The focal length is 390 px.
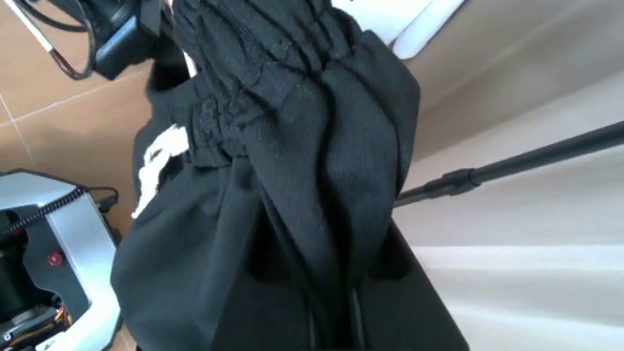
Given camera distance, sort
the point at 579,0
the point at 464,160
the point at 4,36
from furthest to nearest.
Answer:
the point at 4,36 > the point at 464,160 > the point at 579,0

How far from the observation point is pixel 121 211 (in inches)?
42.43

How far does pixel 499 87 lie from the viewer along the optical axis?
67.9 cm

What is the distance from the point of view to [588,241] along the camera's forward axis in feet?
2.137

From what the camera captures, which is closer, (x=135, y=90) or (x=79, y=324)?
(x=79, y=324)

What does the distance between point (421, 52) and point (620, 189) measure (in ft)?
1.211

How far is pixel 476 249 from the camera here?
34.89 inches

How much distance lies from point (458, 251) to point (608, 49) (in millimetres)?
550

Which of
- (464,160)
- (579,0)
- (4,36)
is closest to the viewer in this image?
(579,0)

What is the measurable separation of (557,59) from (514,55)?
96 mm

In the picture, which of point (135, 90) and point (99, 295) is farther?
point (135, 90)

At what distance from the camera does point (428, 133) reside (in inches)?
34.34

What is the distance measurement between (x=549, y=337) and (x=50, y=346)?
1.021m

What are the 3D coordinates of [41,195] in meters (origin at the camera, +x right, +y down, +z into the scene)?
(-0.579, 0.043, 0.786)

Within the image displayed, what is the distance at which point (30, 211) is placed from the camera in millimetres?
775

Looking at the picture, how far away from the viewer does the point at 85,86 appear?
1113 mm

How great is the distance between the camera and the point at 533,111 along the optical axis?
0.594 m

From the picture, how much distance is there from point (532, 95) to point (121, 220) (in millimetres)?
1019

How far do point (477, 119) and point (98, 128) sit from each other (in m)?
1.000

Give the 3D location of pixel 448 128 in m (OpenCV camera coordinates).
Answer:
(0.269, -0.093, 0.793)

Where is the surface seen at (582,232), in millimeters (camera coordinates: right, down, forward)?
(433, 93, 653)

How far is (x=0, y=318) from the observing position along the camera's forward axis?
0.749 m

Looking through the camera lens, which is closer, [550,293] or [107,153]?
[550,293]
